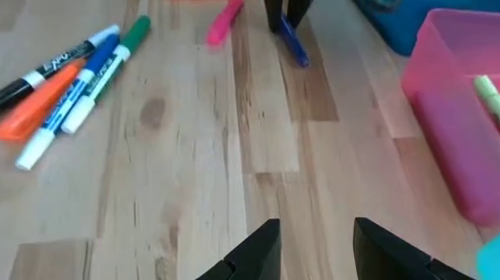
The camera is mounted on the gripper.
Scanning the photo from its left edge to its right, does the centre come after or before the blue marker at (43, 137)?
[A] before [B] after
B
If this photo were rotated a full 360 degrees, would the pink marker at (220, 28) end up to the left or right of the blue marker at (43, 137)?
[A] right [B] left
A
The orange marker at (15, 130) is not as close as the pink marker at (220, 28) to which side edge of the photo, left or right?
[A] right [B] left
A
